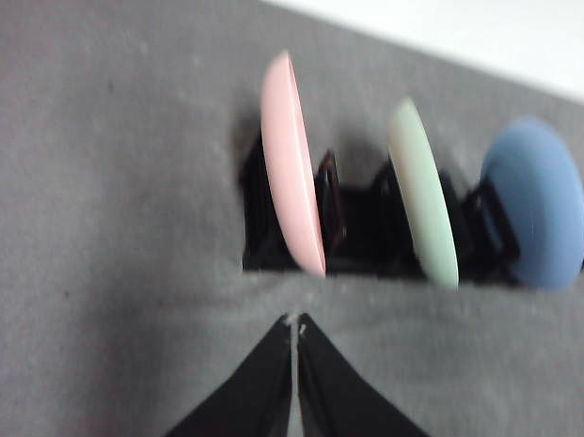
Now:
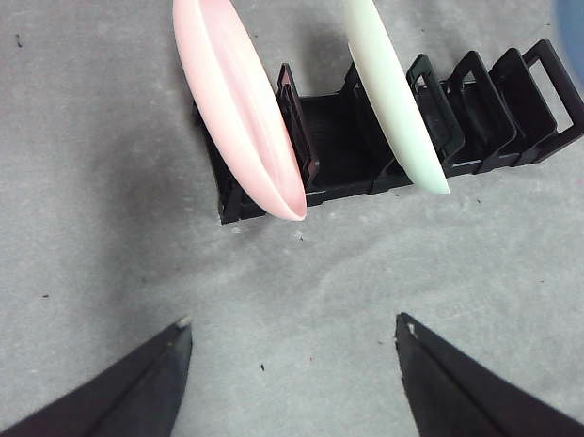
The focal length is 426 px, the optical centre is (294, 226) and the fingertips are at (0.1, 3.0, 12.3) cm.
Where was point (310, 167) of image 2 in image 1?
[336, 238]
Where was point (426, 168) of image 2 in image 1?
[443, 259]
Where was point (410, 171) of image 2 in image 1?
[426, 260]
